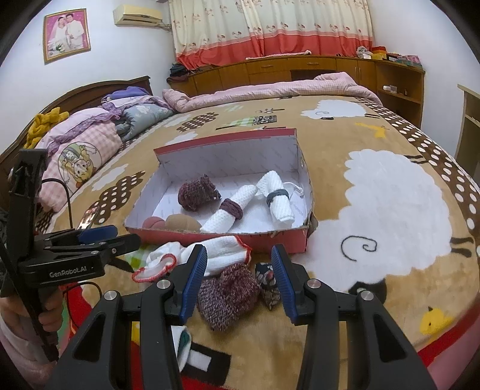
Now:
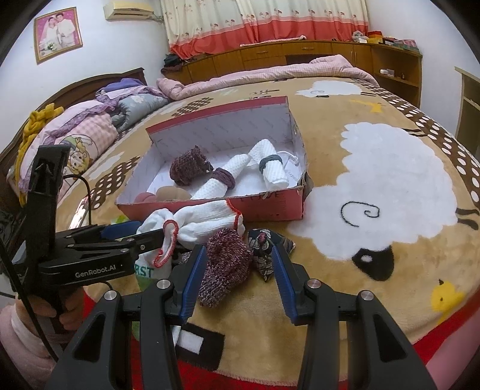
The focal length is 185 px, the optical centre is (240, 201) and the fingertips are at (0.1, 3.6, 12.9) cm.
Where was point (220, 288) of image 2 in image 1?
[230, 316]
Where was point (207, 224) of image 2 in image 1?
[220, 260]
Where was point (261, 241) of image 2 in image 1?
[269, 278]
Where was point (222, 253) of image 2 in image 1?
[234, 285]
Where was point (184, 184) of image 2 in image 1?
[192, 210]
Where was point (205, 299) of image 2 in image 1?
[216, 325]
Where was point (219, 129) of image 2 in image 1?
[228, 156]
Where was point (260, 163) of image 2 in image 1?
[268, 197]
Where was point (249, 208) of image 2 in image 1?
[257, 243]
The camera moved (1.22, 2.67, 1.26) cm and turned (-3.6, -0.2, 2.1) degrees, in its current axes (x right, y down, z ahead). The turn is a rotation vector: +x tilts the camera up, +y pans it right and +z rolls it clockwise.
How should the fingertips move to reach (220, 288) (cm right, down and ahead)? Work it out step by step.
Match in image 1: (230, 316)
Lens distortion: too large to triangulate
Estimated depth: about 15.1 cm
Right of the camera: about -1.8 cm
Down from the camera: about 7.7 cm
From the fingertips = (right, down, depth) - fingertips = (-1.8, 7.7, 15.1) - (0.1, 3.6, 12.9) = (-1.9, 4.1, 2.2) cm
Would the fingertips close on that exact spot? no
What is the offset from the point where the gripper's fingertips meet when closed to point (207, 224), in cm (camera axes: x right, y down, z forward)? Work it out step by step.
Match in image 1: (220, 260)
Lens distortion: too large to triangulate
Estimated depth: about 18.0 cm
Right of the camera = (x - centre x) * depth / focal length = (207 - 240) * 18.0 / 185 = -3.2 cm
Down from the camera = (y - centre y) * depth / focal length = (224 - 201) * 18.0 / 185 = 2.2 cm
From the fingertips = (right, down, depth) - fingertips = (-3.2, 2.2, 18.0) - (0.1, 3.6, 12.9) = (-3.3, -1.4, 5.1) cm
Would the fingertips close on that exact spot? no
